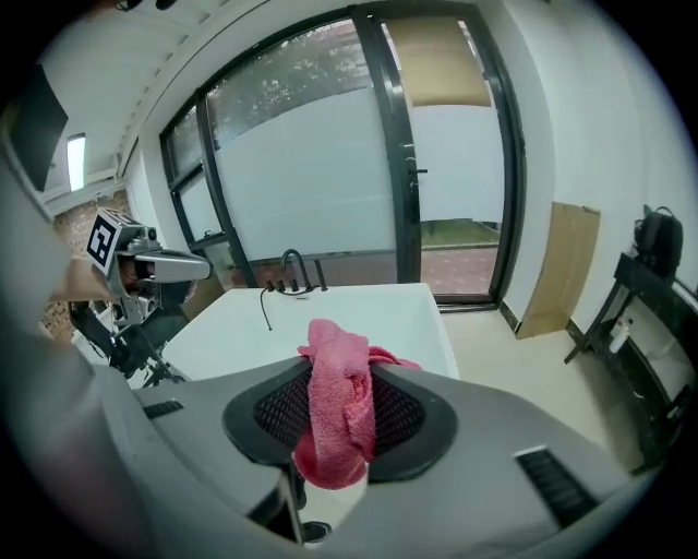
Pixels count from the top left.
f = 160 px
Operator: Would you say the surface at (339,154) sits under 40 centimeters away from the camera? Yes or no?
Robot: No.
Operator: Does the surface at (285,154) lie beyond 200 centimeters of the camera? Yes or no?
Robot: No.
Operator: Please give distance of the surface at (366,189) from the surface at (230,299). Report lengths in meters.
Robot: Around 1.227 meters.
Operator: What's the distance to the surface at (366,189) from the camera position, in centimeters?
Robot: Around 100.3 centimeters.
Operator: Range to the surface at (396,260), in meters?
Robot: Around 1.207 meters.
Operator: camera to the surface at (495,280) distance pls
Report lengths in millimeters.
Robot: Around 1053 millimeters.
